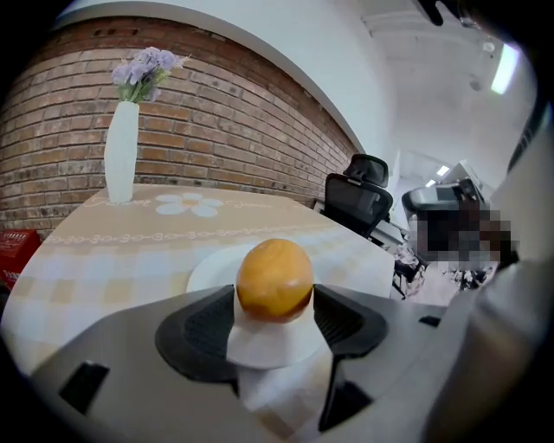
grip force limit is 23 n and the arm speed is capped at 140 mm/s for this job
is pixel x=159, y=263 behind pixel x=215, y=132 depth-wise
nope
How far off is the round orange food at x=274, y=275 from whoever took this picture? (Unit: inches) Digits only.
3.4
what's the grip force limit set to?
23 n
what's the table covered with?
it's covered with a beige and white checked cloth that has a flower pattern.
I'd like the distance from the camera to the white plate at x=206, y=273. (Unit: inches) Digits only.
5.0
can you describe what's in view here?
a gripper is around a round orange fruit above a white plate on a table with a checked cloth. a white vase of purple flowers stands at the back left, in front of a brick wall. over on the right there's a black office chair and part of a bright room.
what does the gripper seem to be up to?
picking up or placing a round fruit
